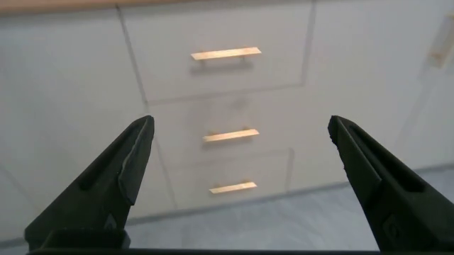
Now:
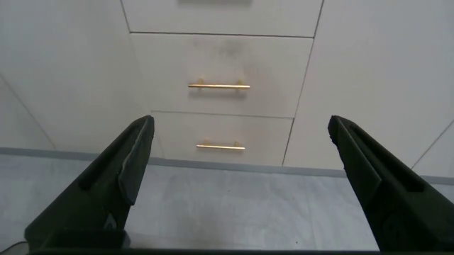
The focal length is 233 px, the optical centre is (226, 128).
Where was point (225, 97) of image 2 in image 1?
[235, 143]
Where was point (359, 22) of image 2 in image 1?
[334, 70]
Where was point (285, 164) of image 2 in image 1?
[289, 189]
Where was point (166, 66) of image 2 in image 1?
[183, 126]
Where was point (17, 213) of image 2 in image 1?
out of view
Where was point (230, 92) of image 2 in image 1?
[240, 138]
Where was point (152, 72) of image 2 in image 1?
[170, 133]
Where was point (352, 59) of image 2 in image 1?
[333, 97]
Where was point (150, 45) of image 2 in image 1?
[170, 111]
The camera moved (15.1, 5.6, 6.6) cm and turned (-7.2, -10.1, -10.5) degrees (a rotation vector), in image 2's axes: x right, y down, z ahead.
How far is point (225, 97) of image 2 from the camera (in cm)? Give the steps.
Match in image 1: (235, 143)
Lens distortion: small
Corrected for the turn = (235, 143) rotated by (7.2, 10.1, 10.5) degrees = (276, 119)
Shift in x = 276 - 225 = 51 px
Pixels from centre = 276 - 226 = 50 px
Depth = (focal length * move right - pixels from centre * move ahead) / shift = (233 * 15.1 - 50 * 6.6) / 51 = (3518.3 - 330) / 51 = 3188.3 / 51 = 62.5 cm
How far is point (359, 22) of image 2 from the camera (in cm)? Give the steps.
Match in image 1: (334, 70)
Lens distortion: small
Corrected for the turn = (334, 70) rotated by (7.2, 10.1, 10.5) degrees = (408, 58)
Shift in x = 408 - 359 = 49 px
Pixels from centre = 408 - 226 = 182 px
Depth = (focal length * move right - pixels from centre * move ahead) / shift = (233 * 15.1 - 182 * 6.6) / 49 = (3518.3 - 1201.2) / 49 = 2317.1 / 49 = 47.3 cm
